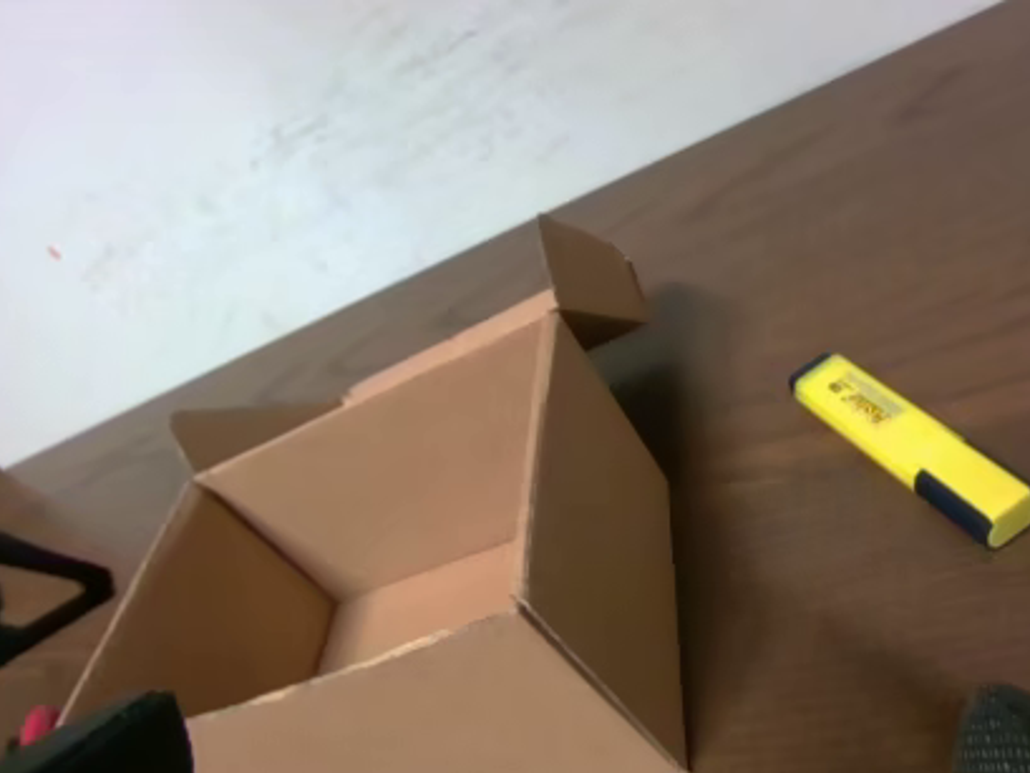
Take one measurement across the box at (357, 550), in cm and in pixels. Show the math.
True size ~ 21.8 cm
Endpoints: (125, 600), (664, 486)
Size in the image = sqrt((664 - 125)**2 + (600 - 486)**2) = 551 px
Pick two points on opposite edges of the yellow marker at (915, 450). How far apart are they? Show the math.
True size ~ 2.4 cm
Endpoints: (896, 478), (935, 422)
Size in the image = sqrt((935 - 896)**2 + (478 - 422)**2) = 68 px
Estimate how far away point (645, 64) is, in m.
0.55
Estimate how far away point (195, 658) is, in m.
0.33
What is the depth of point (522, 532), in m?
0.22
